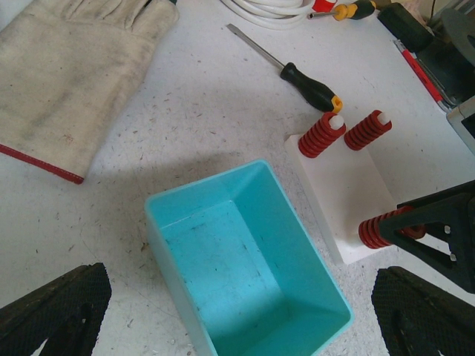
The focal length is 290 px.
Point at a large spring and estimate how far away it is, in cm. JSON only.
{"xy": [329, 127], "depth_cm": 30.7}
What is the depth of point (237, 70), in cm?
38.4
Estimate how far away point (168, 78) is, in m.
0.335
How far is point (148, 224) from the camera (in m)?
0.206
